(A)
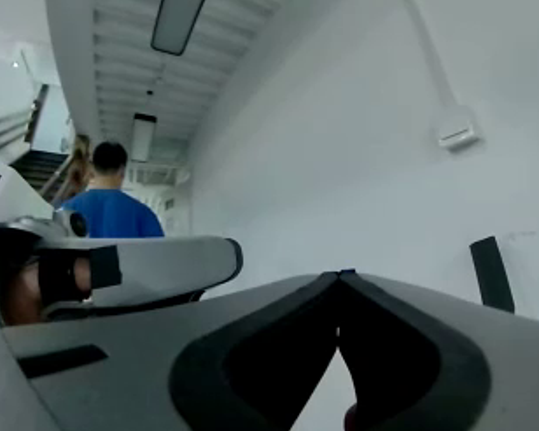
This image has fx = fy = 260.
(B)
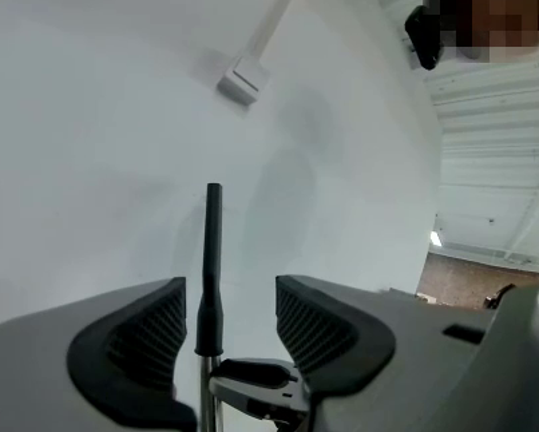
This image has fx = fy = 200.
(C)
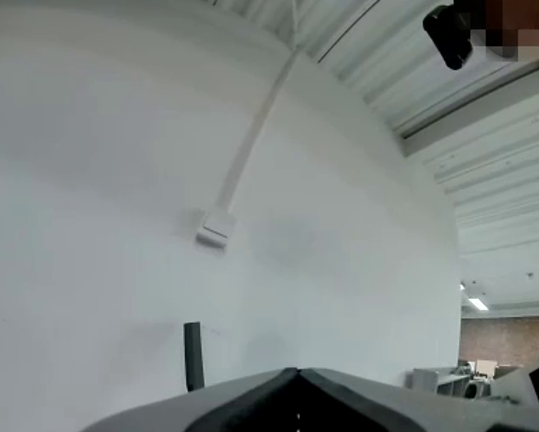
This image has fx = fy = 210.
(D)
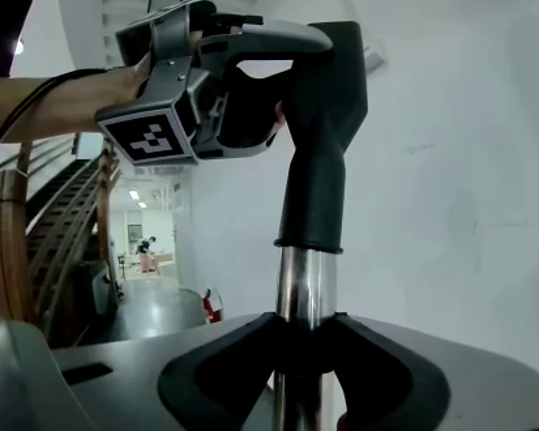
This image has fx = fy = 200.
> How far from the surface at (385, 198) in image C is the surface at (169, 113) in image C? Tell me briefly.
Around 1.072 meters, point to point.
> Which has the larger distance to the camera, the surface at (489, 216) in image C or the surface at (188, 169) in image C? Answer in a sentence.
The surface at (489, 216) in image C is further.
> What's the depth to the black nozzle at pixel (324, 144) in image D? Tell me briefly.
0.112 meters from the camera.
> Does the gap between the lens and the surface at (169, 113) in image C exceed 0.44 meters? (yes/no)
Yes
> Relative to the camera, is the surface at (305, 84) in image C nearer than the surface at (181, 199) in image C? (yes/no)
No
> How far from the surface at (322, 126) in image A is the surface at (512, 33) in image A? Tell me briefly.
0.721 meters
